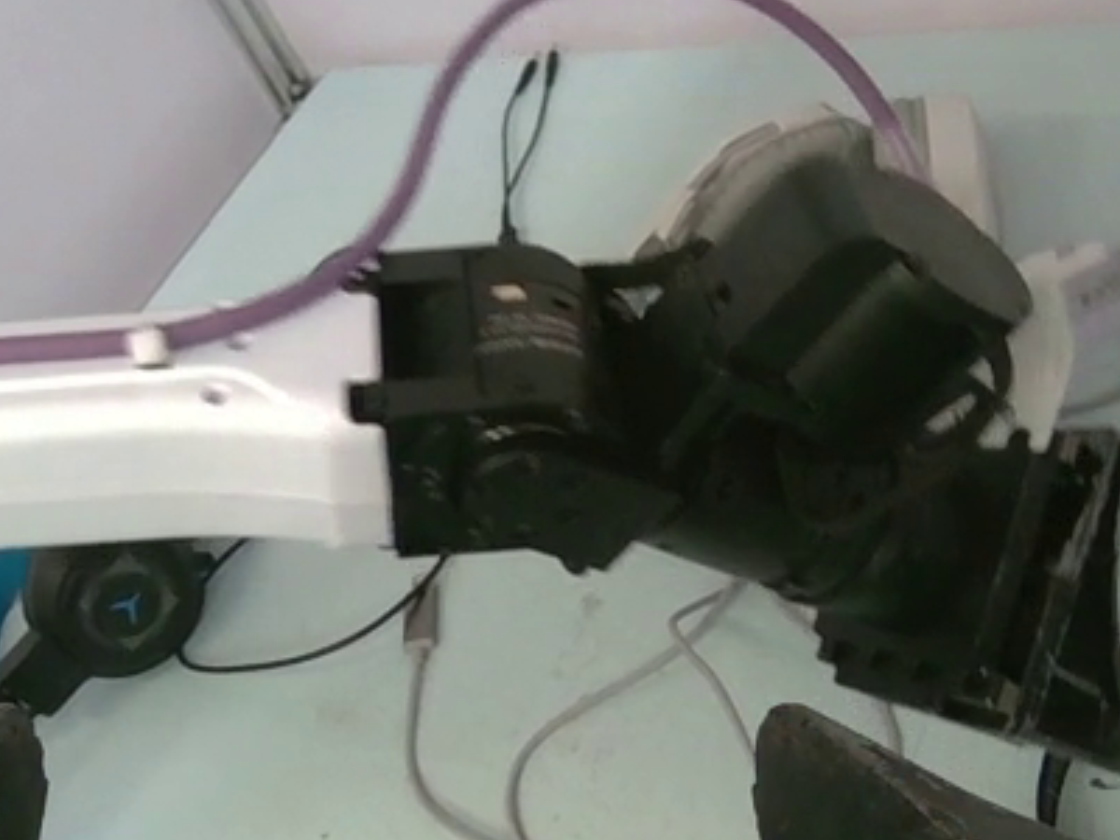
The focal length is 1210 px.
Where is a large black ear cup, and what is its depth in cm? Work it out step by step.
Location: (113, 595)
Edge pixels: (23, 610), (200, 610)
Size in the image = 200 - 23 = 177 px
Real size ≈ 9.7 cm
Depth = focal length × real size / size in the image = 1210 × 9.7 / 177 = 66.3 cm
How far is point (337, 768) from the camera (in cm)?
61.5
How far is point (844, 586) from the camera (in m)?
0.347
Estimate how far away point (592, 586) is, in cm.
60.7
